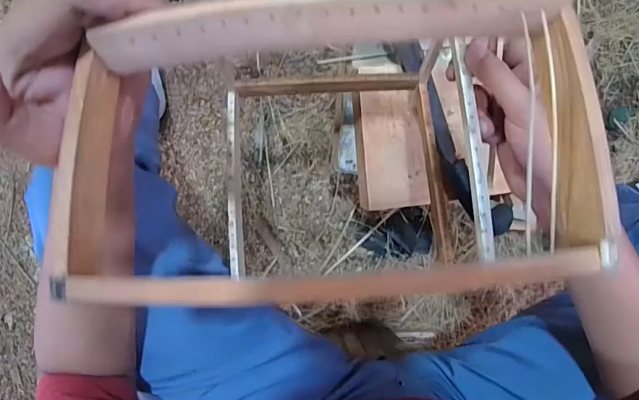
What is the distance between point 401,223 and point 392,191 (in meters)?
0.199

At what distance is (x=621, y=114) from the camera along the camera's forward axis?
808mm

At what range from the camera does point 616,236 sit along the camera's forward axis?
0.445ft

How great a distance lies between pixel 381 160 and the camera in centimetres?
58.2

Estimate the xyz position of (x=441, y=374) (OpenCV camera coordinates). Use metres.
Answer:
(0.134, 0.200, 0.465)

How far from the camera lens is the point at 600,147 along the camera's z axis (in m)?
0.142

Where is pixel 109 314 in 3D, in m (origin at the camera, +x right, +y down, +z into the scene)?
(-0.159, 0.087, 0.301)

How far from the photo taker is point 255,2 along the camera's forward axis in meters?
0.153

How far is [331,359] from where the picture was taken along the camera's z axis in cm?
47.1

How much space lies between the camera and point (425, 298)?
830mm

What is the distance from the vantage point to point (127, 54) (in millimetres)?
165

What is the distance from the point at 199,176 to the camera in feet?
2.669

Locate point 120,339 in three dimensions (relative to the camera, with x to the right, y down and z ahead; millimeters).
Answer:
(-155, 109, 309)
